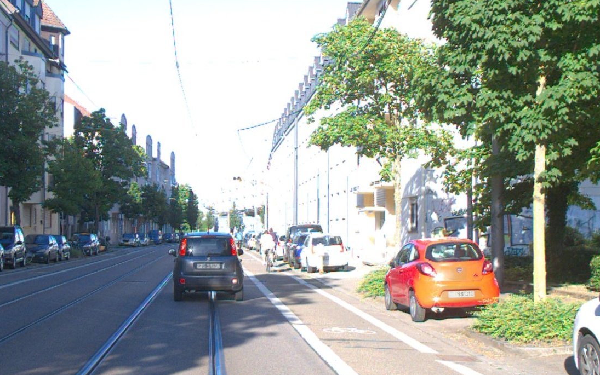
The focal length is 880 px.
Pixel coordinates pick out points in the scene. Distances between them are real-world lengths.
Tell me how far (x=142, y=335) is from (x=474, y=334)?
5232 millimetres

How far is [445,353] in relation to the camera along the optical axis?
12168mm

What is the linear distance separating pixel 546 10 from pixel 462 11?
3.77 ft

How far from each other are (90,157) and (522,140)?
61.4 metres

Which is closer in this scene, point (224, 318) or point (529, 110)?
point (529, 110)

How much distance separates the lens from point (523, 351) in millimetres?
12194

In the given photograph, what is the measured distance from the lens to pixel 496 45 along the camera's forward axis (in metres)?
12.8

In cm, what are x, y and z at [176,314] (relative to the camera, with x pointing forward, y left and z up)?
(1594, 224, -221)

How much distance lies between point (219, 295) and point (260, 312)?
4029 millimetres

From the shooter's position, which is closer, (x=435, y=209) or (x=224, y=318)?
(x=224, y=318)

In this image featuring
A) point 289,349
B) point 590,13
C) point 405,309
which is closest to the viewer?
point 289,349

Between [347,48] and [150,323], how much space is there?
32.8ft

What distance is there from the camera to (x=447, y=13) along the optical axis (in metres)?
13.4

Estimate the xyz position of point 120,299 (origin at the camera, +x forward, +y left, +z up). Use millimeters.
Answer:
(19109, 3931, -2340)

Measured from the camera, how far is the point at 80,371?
371 inches

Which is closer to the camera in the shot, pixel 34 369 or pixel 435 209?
pixel 34 369

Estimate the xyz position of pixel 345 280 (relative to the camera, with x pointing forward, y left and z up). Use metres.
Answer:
(28.22, -1.44, -2.83)

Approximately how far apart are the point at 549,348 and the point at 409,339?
224cm

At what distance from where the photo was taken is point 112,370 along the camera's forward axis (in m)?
9.45

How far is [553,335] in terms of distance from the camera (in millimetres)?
12484

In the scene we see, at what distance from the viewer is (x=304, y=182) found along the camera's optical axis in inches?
2783

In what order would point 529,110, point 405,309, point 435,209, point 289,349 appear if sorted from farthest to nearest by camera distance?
point 435,209 → point 405,309 → point 529,110 → point 289,349

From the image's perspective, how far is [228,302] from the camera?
18.9 meters
